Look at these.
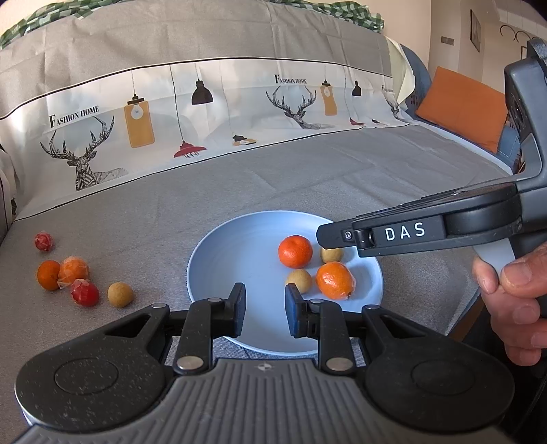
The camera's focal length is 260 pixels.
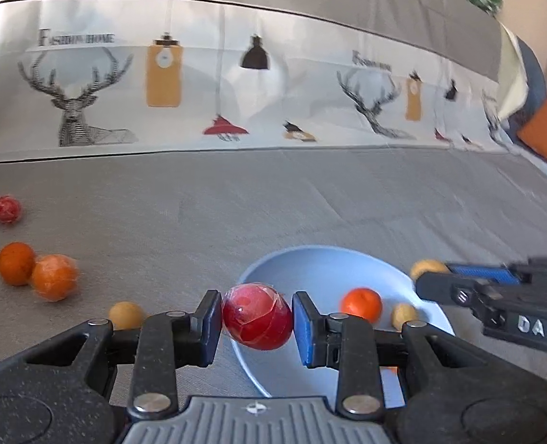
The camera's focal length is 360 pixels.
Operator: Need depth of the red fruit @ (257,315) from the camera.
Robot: 13.5 centimeters.
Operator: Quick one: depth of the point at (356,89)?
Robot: 73.8 centimeters.
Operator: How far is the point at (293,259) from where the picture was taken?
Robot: 33.3 centimeters.
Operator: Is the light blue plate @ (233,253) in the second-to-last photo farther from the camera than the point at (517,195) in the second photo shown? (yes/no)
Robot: No.
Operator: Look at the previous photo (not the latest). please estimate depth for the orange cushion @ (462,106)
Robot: 93.3 centimeters.
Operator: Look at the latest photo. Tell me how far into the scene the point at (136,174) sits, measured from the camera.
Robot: 43.7 centimeters.
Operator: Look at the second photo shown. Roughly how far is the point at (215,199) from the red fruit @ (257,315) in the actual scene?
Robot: 30.6 centimeters.
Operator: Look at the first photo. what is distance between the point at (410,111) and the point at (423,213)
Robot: 140.6 centimeters.
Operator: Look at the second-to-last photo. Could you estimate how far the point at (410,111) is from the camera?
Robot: 112.6 centimeters.
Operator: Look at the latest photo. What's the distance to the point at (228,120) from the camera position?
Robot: 61.2 centimeters.
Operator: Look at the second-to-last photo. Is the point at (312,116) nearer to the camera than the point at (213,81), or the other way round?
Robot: The point at (213,81).
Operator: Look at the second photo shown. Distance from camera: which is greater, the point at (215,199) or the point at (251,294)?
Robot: The point at (215,199).
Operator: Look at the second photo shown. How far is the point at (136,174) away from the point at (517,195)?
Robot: 78.0 centimeters.
